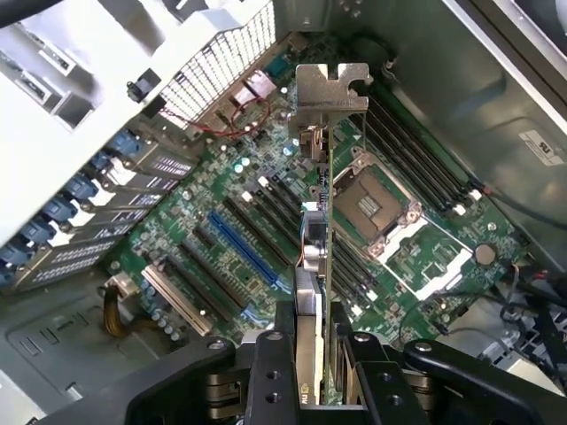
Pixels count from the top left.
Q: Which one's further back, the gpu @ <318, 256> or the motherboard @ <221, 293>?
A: motherboard
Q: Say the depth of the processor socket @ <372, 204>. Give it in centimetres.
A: 33.7
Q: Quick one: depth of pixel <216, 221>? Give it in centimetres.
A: 33.2
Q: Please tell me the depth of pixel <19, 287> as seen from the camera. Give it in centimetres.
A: 23.8
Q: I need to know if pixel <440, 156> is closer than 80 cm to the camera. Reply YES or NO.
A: YES
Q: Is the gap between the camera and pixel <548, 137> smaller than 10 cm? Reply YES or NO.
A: NO
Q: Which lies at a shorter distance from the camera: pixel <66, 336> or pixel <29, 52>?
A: pixel <66, 336>
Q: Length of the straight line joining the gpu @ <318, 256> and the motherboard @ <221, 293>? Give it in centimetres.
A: 21.5
